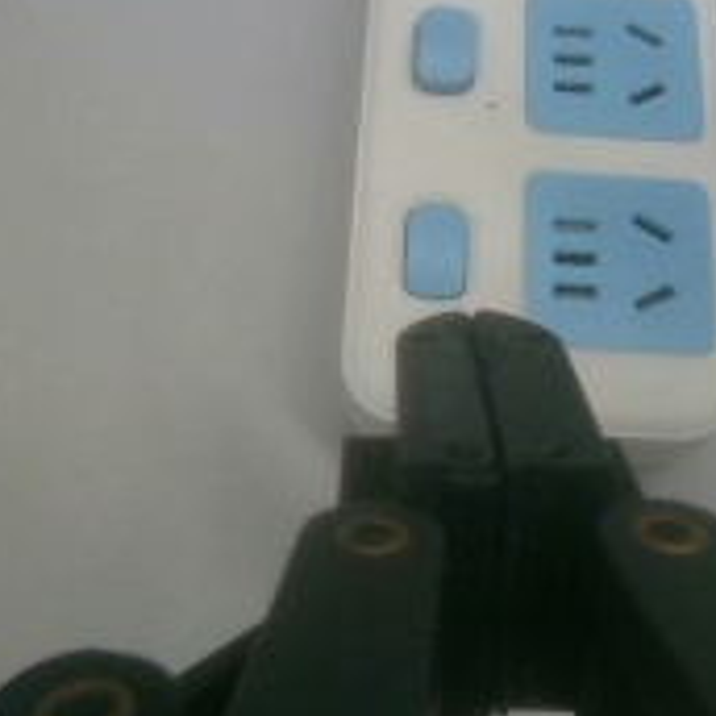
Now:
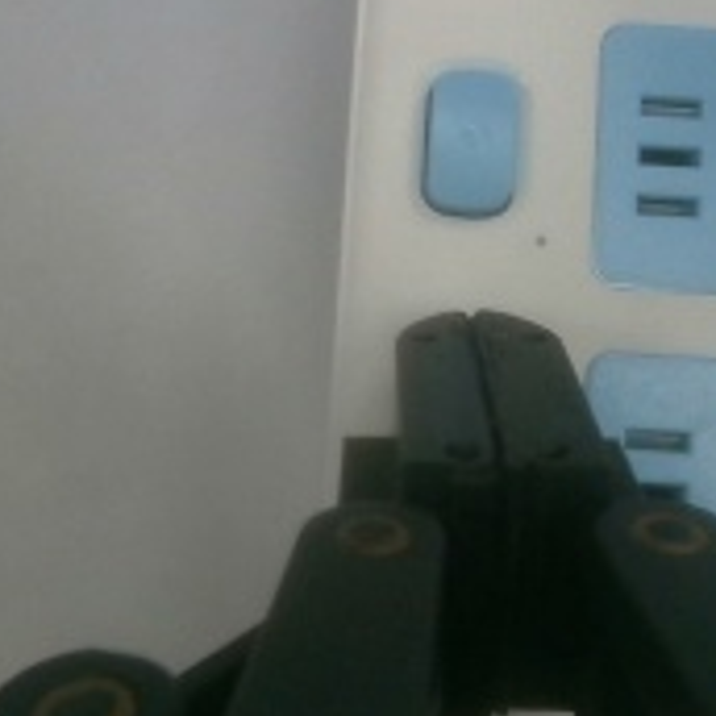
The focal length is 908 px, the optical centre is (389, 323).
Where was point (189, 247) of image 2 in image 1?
[247, 163]
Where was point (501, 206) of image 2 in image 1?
[466, 85]
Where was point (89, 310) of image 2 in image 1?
[174, 203]
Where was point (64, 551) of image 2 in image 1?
[146, 369]
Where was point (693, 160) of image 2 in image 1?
[589, 61]
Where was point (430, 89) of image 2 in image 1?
[419, 22]
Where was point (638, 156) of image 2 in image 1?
[554, 59]
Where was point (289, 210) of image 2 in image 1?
[319, 139]
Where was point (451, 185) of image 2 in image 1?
[433, 73]
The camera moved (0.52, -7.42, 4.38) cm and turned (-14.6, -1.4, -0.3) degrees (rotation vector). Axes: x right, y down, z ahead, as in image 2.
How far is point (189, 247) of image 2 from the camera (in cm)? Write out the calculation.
In image 1: (247, 163)
Lens distortion: small
Without the rotation = (247, 163) rotated by (14.6, 1.4, 0.3) degrees = (261, -92)
Shift in y = -92 - 247 = -339 px
Pixels from centre = -92 - 323 = -415 px
Depth = (focal length * move down - pixels from centre * move ahead) / shift = (908 * (-7.42) - (-415) * 4.38) / (-339) = (-6737.36 - (-1817.7)) / (-339) = -4919.66 / (-339) = 14.5 cm
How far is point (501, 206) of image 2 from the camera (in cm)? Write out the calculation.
In image 1: (466, 85)
Lens distortion: small
Without the rotation = (466, 85) rotated by (14.6, 1.4, 0.3) degrees = (500, -187)
Shift in y = -187 - 206 = -393 px
Pixels from centre = -187 - 323 = -510 px
Depth = (focal length * move down - pixels from centre * move ahead) / shift = (908 * (-7.42) - (-510) * 4.38) / (-393) = (-6737.36 - (-2233.8)) / (-393) = -4503.56 / (-393) = 11.5 cm
